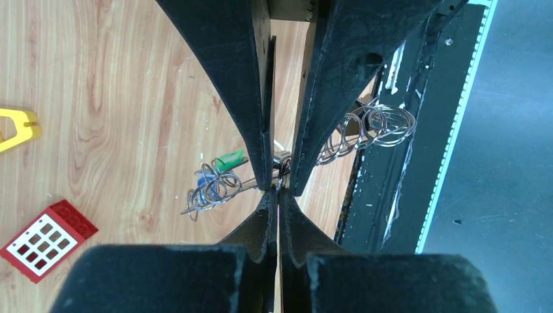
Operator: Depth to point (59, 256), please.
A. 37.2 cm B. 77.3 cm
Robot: A. 37.2 cm
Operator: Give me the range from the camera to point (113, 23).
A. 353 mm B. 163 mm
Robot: A. 353 mm
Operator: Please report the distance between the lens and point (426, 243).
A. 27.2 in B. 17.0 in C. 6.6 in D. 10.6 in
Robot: B. 17.0 in
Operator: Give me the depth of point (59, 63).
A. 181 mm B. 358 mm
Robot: B. 358 mm
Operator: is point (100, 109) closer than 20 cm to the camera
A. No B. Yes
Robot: A. No
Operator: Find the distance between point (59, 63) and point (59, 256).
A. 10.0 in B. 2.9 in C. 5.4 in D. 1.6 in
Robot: A. 10.0 in
